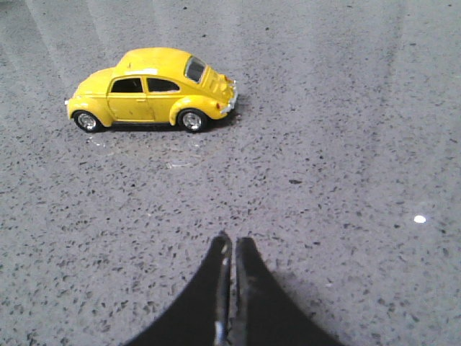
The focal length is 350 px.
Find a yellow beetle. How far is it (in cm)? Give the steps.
Position in the image: (157, 86)
Edges: (77, 89), (236, 89)
Size in the image = 236 − 77 = 159 px
True size ≈ 10.1 cm
Distance = focal length × true size / size in the image = 350 × 10.1 / 159 = 22.2 cm
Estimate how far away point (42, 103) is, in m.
0.270
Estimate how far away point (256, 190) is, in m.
0.177
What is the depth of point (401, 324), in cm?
12.2
